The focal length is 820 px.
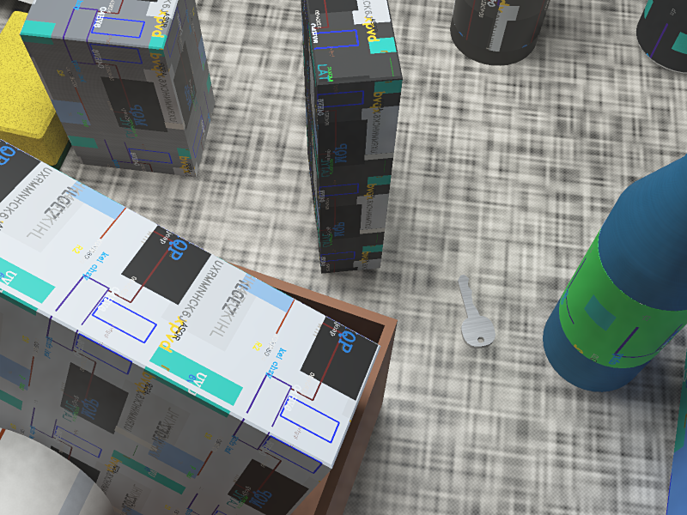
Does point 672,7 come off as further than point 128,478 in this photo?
Yes

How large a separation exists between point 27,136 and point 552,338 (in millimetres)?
342

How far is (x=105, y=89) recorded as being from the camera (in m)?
0.470

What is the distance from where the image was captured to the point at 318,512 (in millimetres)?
325

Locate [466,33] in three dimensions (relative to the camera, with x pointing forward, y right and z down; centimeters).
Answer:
(57.8, 8.7, -15.8)

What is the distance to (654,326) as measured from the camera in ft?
1.282

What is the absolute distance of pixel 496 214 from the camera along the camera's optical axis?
1.745 feet

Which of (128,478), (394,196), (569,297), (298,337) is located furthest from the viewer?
(394,196)

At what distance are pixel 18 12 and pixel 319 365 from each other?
389 mm

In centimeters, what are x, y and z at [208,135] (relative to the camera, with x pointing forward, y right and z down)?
(55.8, -9.2, -8.4)

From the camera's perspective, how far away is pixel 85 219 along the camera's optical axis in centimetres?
30.3

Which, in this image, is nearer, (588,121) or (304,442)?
(304,442)

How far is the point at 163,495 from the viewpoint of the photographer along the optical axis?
0.341m

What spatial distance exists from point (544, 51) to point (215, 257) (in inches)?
14.80

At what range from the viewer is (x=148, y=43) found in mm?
435

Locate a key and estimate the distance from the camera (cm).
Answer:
[474, 320], 49.3 cm

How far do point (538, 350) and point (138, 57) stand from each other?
0.931 ft

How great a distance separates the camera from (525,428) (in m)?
0.465

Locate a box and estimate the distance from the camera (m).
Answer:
[125, 80], 0.460 m
